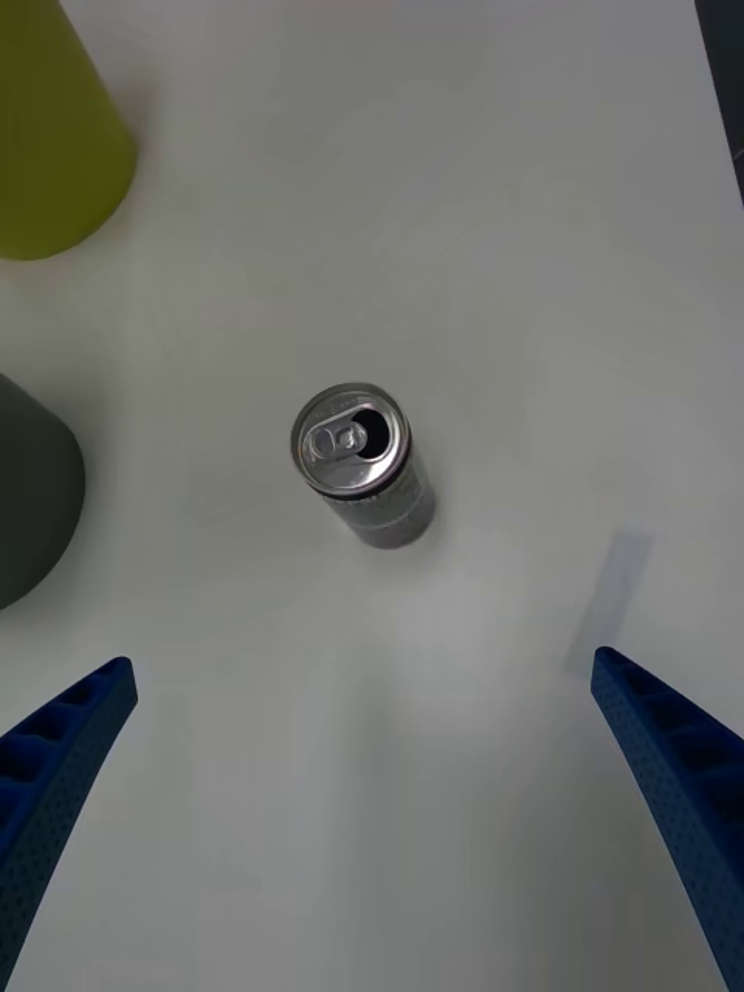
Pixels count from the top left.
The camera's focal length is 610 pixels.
I'd like the distance from the camera to the can. Reply in plain English.
The can sits about 25.8 cm away.
Would the can make it through a 7 cm-wide passage? True or false?
True.
